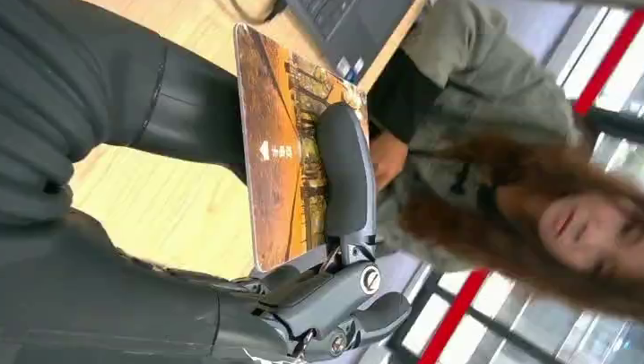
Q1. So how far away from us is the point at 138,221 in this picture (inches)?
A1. Around 17.6 in

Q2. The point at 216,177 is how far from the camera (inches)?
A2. Around 19.9 in

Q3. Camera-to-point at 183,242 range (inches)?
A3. Around 19.9 in

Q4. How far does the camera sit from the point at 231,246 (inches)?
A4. Around 22.7 in

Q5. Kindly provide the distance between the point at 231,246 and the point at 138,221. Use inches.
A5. Around 6.3 in

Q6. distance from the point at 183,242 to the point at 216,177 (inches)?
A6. Around 3.8 in

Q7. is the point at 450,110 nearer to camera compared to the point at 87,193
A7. No

